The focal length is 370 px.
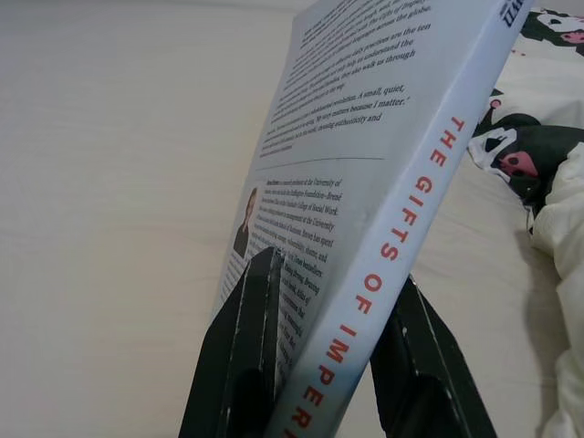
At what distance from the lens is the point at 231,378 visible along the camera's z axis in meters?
0.062

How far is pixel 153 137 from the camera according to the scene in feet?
1.344

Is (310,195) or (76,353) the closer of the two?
(310,195)

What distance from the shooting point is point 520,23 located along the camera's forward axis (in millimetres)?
82

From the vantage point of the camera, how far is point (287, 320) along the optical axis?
94mm

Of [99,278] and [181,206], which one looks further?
[181,206]

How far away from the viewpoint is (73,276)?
26.9cm

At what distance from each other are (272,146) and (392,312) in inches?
5.35

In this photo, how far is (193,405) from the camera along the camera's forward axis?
6.0cm

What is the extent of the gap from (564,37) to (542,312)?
0.571m

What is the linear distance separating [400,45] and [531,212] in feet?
1.117

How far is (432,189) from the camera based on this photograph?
0.074 metres

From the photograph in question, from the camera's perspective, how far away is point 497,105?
0.440m

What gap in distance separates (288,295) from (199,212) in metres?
0.238

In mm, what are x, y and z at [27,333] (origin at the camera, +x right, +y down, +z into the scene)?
(-169, 73, 237)

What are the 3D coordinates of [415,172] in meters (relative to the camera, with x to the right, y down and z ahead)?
(0.024, -0.009, 0.074)

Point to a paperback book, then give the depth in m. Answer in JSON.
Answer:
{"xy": [365, 201], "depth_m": 0.082}

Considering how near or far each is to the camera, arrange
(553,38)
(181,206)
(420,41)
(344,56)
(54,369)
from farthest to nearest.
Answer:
(553,38) → (181,206) → (54,369) → (344,56) → (420,41)
